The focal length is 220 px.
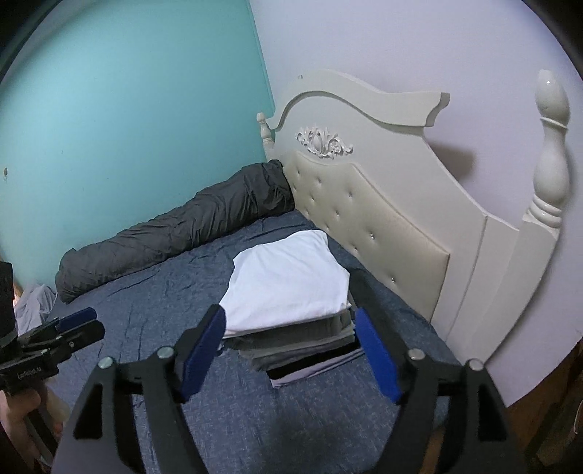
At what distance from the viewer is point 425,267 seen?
44.3cm

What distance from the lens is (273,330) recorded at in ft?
1.283

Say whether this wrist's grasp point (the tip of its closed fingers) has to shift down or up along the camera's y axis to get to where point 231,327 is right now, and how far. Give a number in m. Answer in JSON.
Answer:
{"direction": "down", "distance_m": 0.097}

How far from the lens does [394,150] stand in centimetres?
41.4

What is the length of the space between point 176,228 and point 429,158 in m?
1.199

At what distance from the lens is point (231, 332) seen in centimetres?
36.7

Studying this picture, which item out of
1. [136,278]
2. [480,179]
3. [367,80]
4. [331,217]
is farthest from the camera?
[136,278]

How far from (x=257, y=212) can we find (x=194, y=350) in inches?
44.46

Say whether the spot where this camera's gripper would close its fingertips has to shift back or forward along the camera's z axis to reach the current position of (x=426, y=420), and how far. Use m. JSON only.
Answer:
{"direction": "back", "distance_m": 0.090}

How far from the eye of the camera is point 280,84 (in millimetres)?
993

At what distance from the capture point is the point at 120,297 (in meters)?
0.917

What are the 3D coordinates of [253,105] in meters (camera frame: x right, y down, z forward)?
(-0.241, -0.904, 1.185)

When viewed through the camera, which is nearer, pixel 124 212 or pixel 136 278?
pixel 136 278

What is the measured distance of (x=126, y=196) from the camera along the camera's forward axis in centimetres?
114.9

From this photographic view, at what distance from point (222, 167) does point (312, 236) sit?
1071mm

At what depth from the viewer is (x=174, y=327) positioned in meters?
0.715

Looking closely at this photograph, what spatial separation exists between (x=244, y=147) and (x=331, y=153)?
842 millimetres

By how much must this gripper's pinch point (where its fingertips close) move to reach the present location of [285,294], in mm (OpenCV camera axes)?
(-13, 39, 255)

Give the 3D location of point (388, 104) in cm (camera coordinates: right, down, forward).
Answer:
(18.9, -28.7, 34.7)

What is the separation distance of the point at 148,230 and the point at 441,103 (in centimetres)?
141.5

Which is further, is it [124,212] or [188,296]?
[124,212]

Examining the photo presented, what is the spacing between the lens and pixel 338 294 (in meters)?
0.354

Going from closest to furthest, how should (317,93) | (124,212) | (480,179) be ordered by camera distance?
(480,179), (317,93), (124,212)

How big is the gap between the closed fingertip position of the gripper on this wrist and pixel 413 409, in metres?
0.092

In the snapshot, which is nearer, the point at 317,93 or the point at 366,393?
the point at 366,393

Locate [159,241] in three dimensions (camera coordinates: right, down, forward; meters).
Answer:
(-0.742, -0.050, 1.105)

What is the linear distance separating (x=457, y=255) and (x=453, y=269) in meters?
0.035
